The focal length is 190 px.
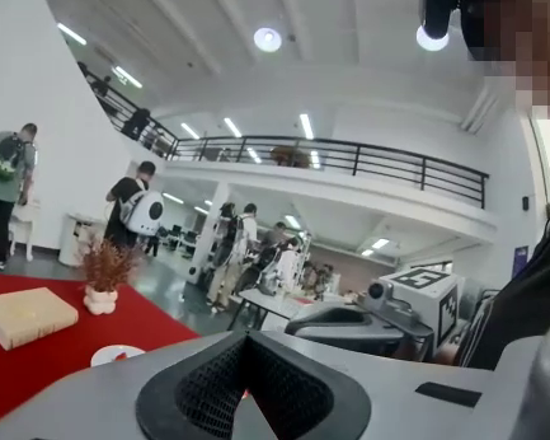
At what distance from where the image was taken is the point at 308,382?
0.06 metres

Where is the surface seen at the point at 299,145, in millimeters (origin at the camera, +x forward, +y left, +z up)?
(4122, -545, 1611)

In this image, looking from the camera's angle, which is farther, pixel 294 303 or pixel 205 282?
pixel 205 282

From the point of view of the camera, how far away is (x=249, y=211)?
10.310ft

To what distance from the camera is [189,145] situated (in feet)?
16.40

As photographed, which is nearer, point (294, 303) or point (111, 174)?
point (294, 303)

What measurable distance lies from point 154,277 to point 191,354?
3772mm

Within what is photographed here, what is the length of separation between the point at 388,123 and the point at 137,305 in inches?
189.10

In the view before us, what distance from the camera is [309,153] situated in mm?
4117

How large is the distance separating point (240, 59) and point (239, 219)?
393.1 centimetres

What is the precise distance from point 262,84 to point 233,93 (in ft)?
2.53

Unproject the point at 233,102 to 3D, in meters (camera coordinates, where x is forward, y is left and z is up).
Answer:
(4.370, 0.951, 2.953)

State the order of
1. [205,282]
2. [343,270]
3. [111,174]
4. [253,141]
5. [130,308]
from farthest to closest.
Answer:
[343,270] → [253,141] → [205,282] → [111,174] → [130,308]

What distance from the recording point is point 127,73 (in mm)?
3989

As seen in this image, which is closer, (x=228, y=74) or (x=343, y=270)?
(x=228, y=74)

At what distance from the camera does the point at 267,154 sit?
445.9 centimetres

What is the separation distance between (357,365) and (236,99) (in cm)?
530.1

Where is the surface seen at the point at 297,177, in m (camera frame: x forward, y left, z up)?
(3.666, -0.440, 0.807)

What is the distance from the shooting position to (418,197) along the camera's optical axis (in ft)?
9.82

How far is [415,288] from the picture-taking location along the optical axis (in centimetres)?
17.6

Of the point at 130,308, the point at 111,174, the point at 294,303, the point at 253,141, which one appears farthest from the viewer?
the point at 253,141

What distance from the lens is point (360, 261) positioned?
18.748 ft

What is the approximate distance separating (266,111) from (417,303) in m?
4.92
